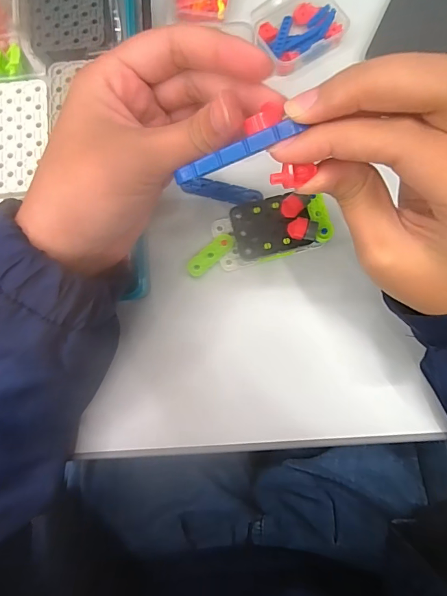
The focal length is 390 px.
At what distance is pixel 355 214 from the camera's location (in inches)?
6.58

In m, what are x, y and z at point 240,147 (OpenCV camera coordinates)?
(0.006, -0.060, 0.153)

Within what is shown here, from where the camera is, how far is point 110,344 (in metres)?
0.219

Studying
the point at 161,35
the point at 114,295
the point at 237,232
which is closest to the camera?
the point at 161,35

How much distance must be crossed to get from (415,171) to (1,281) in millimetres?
168

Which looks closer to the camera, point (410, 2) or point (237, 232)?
point (237, 232)

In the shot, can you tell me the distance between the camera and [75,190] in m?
0.162

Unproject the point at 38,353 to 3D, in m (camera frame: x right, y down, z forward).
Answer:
(-0.086, 0.025, 0.179)

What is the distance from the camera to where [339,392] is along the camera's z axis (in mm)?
272

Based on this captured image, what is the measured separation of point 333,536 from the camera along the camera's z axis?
1.299ft

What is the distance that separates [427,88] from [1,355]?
194 mm

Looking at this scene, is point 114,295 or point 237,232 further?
point 237,232

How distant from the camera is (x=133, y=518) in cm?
38.6

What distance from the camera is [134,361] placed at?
0.266 m

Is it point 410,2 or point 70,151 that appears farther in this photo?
point 410,2

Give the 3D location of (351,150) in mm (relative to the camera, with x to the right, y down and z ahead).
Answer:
(44, -52, 137)

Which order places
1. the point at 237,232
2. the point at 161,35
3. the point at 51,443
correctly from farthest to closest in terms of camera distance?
the point at 237,232, the point at 51,443, the point at 161,35

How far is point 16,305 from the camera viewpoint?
16.8 cm

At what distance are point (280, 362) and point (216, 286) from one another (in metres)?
0.067

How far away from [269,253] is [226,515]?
0.285 meters

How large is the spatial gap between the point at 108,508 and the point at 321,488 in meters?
0.214

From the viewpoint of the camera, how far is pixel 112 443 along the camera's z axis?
26.3 cm

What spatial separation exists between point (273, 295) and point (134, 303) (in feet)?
0.319
